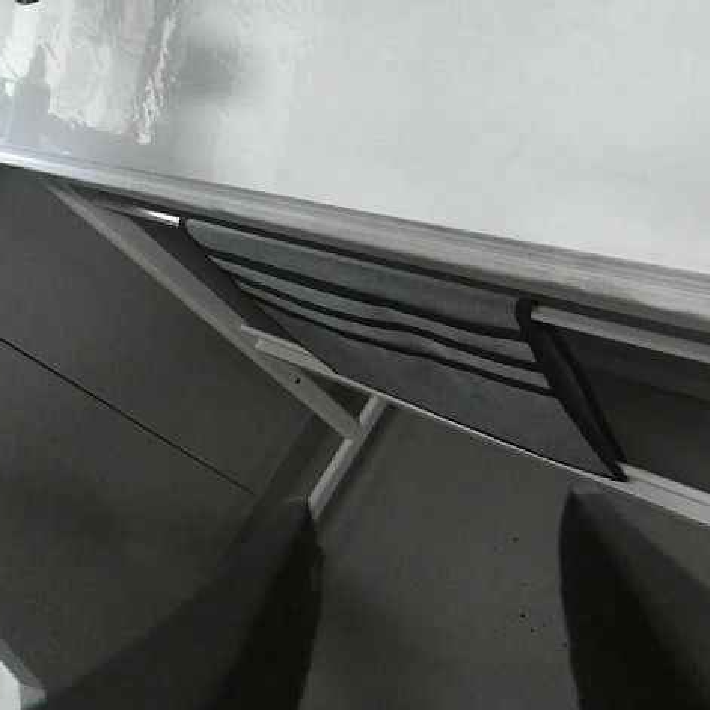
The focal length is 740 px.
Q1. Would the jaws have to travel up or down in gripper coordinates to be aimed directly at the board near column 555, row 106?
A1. up

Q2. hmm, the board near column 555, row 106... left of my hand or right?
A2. right

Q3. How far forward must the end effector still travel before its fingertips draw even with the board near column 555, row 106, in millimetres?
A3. around 224 mm

